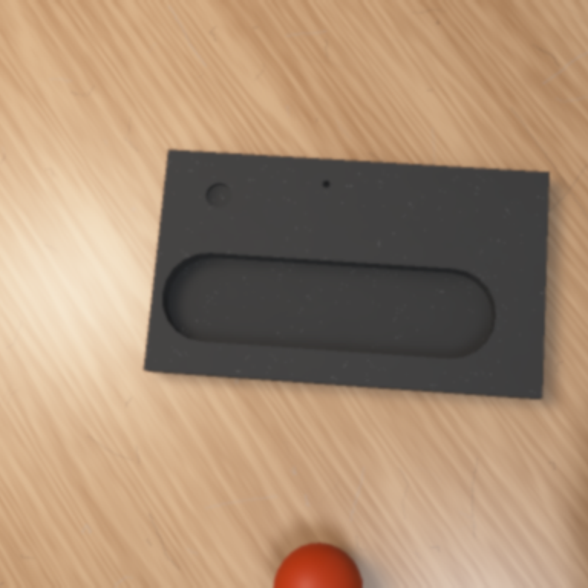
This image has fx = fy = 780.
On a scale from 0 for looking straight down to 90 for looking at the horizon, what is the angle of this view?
11 degrees
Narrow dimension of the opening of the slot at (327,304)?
46 mm
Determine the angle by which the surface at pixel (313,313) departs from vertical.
90 degrees
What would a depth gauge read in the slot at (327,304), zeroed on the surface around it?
13 mm
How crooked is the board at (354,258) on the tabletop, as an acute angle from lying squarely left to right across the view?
5 degrees
